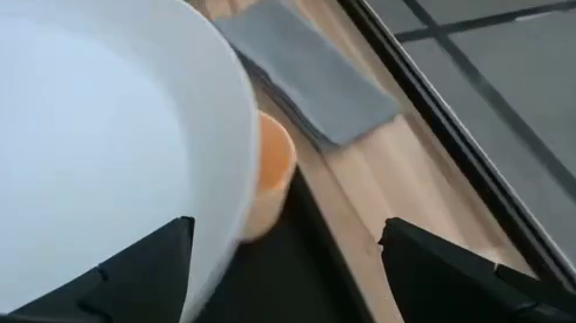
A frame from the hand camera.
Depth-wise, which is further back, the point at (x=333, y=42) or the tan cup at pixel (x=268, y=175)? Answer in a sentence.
That would be the point at (x=333, y=42).
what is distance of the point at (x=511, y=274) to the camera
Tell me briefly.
Somewhere near 0.075 meters.
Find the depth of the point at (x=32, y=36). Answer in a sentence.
I'd estimate 0.205 meters.
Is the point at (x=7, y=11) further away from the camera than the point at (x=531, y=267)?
no
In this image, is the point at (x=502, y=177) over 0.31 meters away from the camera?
yes
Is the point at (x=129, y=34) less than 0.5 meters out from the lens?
yes
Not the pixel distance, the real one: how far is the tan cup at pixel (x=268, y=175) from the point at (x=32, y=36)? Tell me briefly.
approx 0.179 meters
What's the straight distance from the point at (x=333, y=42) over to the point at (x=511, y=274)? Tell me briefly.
Looks like 0.472 meters.
